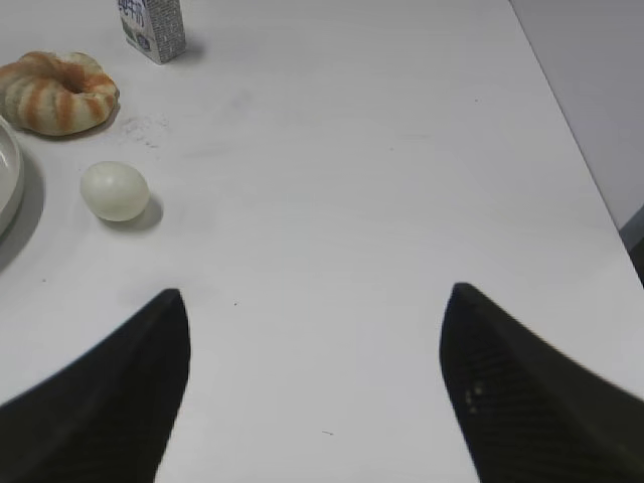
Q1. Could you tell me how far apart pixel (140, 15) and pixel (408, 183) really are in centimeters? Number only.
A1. 30.1

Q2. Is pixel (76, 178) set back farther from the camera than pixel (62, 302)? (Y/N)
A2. Y.

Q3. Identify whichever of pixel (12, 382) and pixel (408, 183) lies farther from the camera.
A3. pixel (408, 183)

